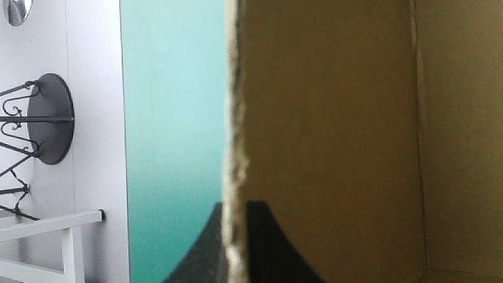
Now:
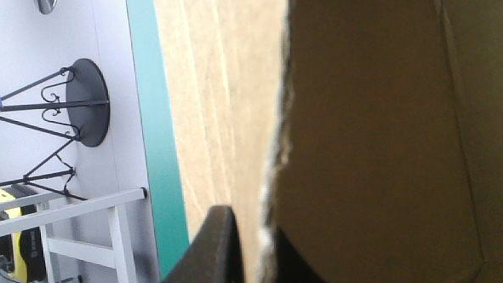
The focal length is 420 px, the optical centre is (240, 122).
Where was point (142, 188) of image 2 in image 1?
[100, 211]
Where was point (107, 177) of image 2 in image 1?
[64, 197]
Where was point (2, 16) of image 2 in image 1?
out of view
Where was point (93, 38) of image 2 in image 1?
[64, 55]
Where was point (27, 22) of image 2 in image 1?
out of view
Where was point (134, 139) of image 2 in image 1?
[98, 159]
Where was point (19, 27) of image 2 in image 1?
out of view
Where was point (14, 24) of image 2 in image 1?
out of view
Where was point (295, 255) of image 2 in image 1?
on the gripper
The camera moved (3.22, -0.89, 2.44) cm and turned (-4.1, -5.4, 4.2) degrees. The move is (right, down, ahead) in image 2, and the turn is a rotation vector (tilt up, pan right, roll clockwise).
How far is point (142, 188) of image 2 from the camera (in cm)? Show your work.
Match in image 1: (100, 211)
Lens distortion: small
Without the rotation = (100, 211) rotated by (4.1, 5.4, -4.2) degrees = (150, 186)
Shift in x = 150 - 142 = 8 px, too small to triangulate
Depth ~ 174.3 cm
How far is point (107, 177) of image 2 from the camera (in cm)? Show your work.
Match in image 1: (64, 197)
Lens distortion: small
Without the rotation = (64, 197) rotated by (4.1, 5.4, -4.2) degrees = (115, 175)
Shift in x = 115 - 107 = 8 px, too small to triangulate
Depth ~ 190.5 cm
